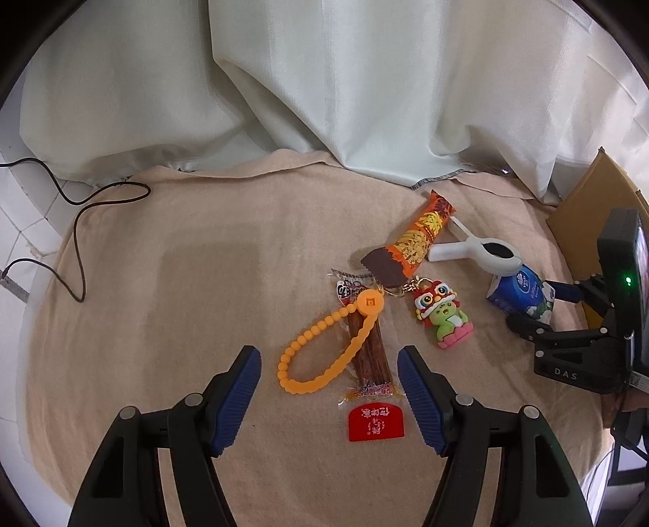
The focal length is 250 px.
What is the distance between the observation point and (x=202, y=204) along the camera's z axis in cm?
24.3

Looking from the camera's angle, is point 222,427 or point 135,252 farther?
point 135,252

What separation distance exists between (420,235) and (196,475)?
0.700 feet

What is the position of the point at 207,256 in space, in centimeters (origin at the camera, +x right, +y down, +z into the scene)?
(-11.2, -2.5, 21.3)

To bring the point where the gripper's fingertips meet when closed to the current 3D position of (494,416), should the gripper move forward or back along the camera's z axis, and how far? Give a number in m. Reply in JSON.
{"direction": "back", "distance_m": 0.070}

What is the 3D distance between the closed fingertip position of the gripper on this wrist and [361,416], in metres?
0.070

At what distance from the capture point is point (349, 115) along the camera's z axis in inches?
8.83

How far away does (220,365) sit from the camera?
16.9 cm

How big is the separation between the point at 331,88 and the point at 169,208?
0.222 meters

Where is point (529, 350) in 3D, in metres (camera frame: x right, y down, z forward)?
(0.197, 0.066, 0.178)

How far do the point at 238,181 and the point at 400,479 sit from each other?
328mm

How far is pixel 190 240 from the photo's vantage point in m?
0.221

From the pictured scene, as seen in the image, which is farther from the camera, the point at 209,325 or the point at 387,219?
the point at 387,219

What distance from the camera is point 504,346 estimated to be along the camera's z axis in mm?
181

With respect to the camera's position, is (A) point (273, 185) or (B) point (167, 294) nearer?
(B) point (167, 294)

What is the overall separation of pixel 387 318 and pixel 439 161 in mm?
245

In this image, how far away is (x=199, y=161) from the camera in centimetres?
27.8

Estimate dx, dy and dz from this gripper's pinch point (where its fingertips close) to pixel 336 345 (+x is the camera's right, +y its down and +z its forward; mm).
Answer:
(7, 12, 50)

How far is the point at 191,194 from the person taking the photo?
0.252 metres

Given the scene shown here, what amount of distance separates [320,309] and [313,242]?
0.064 m

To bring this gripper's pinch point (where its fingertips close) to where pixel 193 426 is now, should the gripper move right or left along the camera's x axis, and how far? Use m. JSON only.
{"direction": "left", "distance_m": 0.039}

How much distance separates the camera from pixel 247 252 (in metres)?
0.215

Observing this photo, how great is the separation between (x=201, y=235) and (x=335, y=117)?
0.184 m

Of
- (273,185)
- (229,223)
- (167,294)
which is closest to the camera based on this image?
(167,294)

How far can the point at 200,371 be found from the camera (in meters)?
0.166

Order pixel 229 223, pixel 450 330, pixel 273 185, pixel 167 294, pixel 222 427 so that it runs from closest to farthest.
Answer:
pixel 222 427 < pixel 450 330 < pixel 167 294 < pixel 229 223 < pixel 273 185

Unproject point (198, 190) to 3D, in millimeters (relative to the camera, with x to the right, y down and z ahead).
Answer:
(-155, -110, 254)
